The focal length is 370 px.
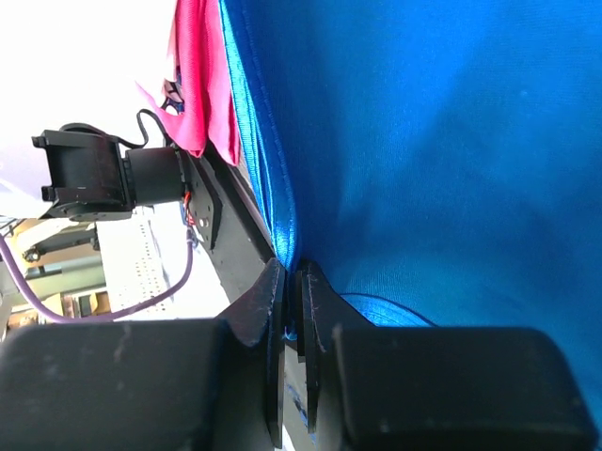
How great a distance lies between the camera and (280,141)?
0.409 ft

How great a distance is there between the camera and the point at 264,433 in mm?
78

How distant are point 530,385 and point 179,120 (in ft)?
1.147

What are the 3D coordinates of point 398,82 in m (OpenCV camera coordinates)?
(0.033, -0.049, 0.125)

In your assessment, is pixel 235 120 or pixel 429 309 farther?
pixel 235 120

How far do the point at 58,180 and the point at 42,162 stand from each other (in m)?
0.020

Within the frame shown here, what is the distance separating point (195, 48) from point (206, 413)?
0.989 ft

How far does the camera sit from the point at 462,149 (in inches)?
4.91

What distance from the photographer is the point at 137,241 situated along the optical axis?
815mm

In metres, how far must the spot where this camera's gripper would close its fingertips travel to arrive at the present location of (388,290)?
0.039

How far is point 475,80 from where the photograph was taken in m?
0.115

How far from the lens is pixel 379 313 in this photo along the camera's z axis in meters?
0.153

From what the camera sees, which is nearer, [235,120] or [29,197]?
[235,120]

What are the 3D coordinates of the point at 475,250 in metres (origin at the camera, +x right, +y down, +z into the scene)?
(0.062, 0.009, 0.132)

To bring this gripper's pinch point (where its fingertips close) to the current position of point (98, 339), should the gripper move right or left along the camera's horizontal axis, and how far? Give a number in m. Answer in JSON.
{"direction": "left", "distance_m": 0.016}

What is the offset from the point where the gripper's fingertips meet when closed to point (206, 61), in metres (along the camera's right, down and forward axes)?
(-0.075, -0.150, 0.147)

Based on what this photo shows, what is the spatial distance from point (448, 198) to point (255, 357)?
99 millimetres

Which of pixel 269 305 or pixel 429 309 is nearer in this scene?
pixel 269 305

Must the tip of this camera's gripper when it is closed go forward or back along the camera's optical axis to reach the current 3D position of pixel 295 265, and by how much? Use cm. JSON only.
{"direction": "back", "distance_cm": 2.0}

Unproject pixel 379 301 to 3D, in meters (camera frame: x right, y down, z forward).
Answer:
(0.032, 0.031, 0.152)

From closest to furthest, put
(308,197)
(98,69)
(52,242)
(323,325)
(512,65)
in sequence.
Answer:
(323,325)
(512,65)
(308,197)
(98,69)
(52,242)

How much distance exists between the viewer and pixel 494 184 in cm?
12.2

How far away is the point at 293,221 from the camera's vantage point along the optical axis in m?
0.126

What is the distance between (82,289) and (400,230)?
5.136 m

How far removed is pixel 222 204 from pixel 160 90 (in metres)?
0.112

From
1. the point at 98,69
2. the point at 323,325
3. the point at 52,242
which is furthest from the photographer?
the point at 52,242

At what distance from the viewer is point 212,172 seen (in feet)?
1.198
